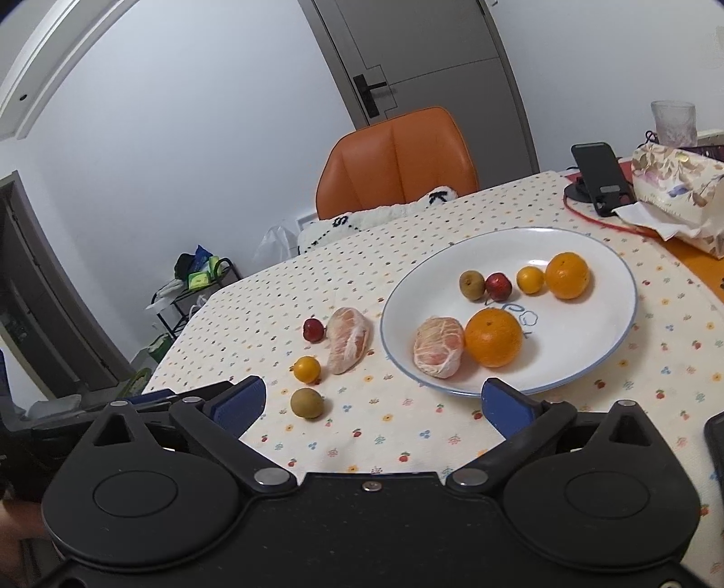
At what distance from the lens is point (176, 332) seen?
6.787 ft

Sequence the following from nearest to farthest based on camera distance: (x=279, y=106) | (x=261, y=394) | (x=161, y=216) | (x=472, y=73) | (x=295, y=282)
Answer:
(x=261, y=394) → (x=295, y=282) → (x=472, y=73) → (x=279, y=106) → (x=161, y=216)

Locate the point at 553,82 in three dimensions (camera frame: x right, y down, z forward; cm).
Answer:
(75.1, -89.6, 103.4)

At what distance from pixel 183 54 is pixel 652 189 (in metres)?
2.11

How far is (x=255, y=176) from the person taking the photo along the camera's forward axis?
1705mm

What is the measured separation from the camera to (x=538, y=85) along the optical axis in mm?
1174

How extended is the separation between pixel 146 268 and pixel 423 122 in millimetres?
2132

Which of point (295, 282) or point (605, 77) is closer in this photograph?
point (295, 282)

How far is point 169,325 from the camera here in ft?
6.75

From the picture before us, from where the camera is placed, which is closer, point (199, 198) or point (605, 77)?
point (605, 77)

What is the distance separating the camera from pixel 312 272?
20.84 inches

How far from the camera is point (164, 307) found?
1.86 m

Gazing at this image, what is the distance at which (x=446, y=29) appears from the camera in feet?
4.14

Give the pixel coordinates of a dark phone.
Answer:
[715,446]

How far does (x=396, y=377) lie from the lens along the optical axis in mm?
271

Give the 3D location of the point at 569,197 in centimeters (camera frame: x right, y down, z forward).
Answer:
(28.2, -14.4, 40.9)

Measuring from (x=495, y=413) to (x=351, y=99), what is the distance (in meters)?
1.73

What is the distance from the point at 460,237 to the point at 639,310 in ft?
0.85
